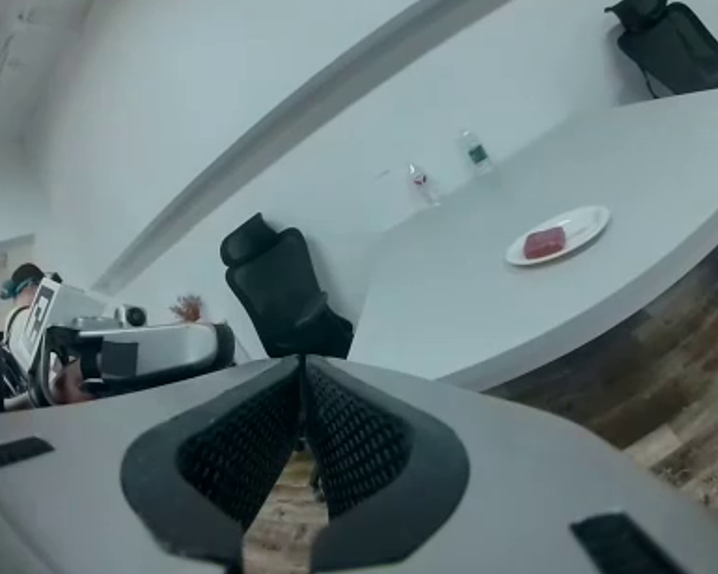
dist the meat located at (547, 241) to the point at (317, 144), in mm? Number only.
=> 1039
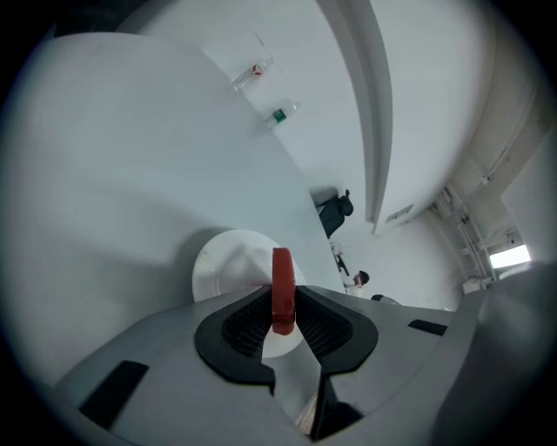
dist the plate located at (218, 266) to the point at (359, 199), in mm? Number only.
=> 1799
